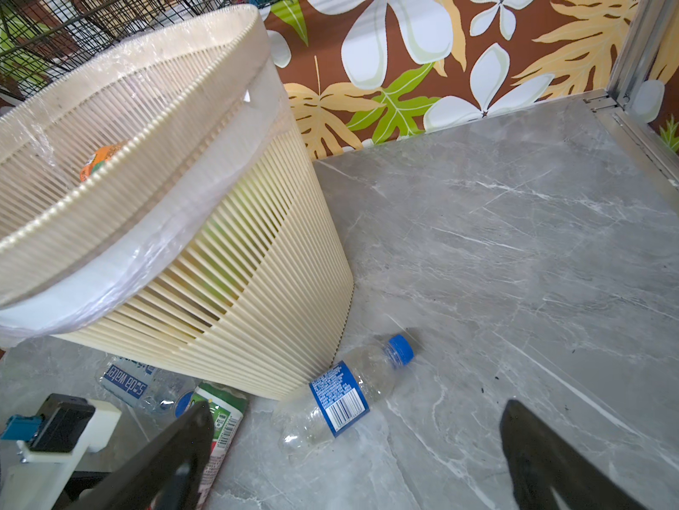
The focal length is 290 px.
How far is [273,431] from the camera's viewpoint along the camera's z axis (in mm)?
339

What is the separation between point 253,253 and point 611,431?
13.26 inches

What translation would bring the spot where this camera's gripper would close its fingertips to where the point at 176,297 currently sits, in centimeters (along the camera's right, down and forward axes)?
(-9.4, -2.8, 6.9)

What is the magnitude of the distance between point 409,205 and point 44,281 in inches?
16.63

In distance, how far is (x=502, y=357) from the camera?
301 mm

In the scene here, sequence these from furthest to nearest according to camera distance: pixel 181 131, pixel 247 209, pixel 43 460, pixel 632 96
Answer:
pixel 632 96 > pixel 43 460 > pixel 247 209 > pixel 181 131

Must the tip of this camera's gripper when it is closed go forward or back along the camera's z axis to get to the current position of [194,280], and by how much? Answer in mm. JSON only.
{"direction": "forward", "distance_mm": 72}

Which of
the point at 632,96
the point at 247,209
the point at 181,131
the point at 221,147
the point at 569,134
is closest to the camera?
the point at 181,131

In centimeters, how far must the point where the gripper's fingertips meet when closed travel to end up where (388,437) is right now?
24.4

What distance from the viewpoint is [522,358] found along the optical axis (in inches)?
11.56

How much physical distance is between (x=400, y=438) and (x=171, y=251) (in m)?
0.274

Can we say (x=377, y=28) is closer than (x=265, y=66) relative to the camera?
No

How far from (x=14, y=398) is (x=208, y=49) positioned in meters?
0.635

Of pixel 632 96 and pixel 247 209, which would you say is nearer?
pixel 247 209

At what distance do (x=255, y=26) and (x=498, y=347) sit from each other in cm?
34.6

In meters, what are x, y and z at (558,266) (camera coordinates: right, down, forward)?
(0.265, 0.013, 0.332)

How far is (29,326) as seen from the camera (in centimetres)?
13.8

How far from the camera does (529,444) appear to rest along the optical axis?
0.072 m

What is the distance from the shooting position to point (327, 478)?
0.970ft

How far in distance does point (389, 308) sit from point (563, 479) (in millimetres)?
317

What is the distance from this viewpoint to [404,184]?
1.614 feet

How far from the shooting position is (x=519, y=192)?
1.336ft

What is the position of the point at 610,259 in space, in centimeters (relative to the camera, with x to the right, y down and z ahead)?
(31.6, 0.5, 31.7)

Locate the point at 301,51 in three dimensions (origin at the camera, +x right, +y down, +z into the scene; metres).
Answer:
(-0.064, -0.328, 0.495)

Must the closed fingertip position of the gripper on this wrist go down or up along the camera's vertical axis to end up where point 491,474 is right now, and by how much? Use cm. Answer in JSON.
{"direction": "down", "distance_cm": 13.7}

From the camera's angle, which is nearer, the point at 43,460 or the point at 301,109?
the point at 43,460

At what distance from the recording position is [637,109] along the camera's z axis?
0.471 metres
